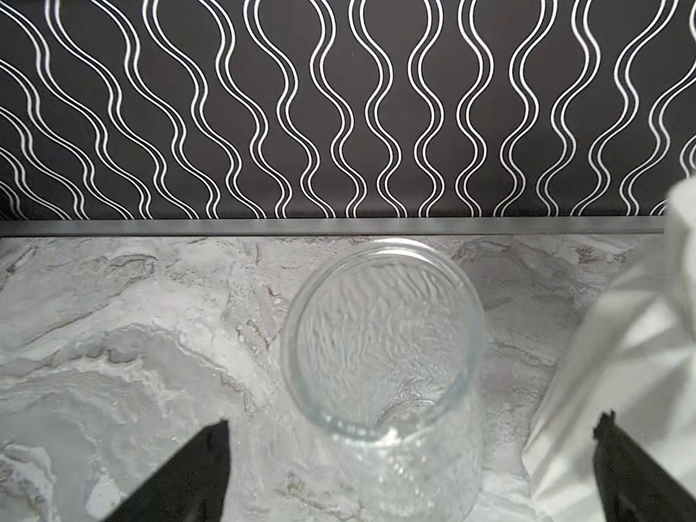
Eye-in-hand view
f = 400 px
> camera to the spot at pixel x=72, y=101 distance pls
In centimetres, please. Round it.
41
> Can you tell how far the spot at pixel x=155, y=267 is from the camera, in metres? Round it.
0.45
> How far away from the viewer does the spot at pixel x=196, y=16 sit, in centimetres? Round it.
32
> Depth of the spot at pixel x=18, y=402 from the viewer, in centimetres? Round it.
39
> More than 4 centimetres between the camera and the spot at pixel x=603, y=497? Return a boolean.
true
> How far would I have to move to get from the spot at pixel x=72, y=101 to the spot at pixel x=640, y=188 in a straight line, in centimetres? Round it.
55
